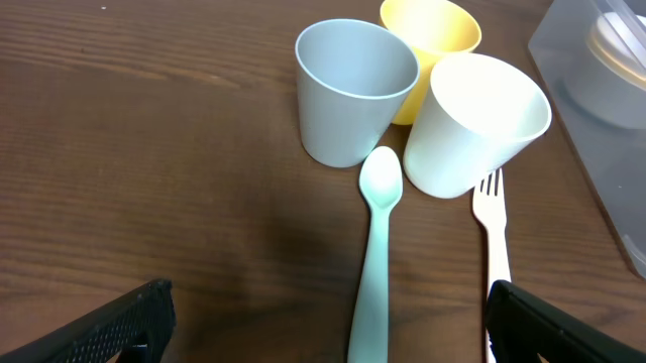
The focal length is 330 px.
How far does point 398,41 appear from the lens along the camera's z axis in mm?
216

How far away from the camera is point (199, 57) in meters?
0.30

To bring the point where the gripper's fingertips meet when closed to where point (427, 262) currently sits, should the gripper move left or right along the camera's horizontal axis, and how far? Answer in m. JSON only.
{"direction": "right", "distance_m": 0.071}

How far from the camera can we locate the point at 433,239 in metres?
0.23

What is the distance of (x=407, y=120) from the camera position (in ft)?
0.92

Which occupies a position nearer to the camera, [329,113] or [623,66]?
[329,113]

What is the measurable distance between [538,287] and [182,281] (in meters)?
0.23

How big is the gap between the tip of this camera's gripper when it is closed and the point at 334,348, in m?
0.11

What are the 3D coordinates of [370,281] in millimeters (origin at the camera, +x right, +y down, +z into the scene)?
(29, 62, 203)

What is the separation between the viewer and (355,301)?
20.0 cm

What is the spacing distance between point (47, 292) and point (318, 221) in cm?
16.0

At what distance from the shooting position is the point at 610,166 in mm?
265

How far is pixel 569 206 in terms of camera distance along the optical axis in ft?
0.88

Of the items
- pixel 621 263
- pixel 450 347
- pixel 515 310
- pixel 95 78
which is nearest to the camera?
pixel 515 310

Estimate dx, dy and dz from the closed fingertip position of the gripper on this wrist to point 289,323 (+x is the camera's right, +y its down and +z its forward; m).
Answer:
(-0.020, 0.048, 0.093)

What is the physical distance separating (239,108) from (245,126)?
21 millimetres

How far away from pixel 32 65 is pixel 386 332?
34.3cm

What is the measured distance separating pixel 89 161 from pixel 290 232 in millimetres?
150

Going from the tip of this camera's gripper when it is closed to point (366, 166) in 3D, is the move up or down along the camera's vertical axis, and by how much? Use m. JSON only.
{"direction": "up", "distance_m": 0.045}

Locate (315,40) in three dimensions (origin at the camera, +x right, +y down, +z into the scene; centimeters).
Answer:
(-0.6, -9.3, 21.5)

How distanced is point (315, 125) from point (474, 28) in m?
0.14

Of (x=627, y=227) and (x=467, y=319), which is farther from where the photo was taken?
(x=627, y=227)

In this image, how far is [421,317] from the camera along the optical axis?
201 mm

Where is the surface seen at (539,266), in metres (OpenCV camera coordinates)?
(0.154, 0.061, 0.232)

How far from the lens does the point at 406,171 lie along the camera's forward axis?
25.7 centimetres

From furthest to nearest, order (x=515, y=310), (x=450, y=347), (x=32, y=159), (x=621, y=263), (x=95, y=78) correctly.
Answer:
(x=95, y=78) → (x=621, y=263) → (x=32, y=159) → (x=450, y=347) → (x=515, y=310)
